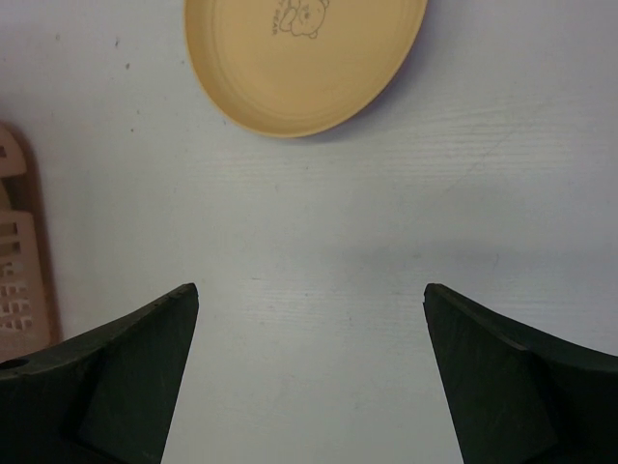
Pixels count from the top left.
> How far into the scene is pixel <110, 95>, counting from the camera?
~15.5 in
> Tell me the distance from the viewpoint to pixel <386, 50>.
~10.5 in
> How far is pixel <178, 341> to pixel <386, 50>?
~9.4 in
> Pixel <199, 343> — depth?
~15.5 in
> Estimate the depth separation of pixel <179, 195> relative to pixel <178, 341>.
~9.8 in
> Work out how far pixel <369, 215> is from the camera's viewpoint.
~12.1 in
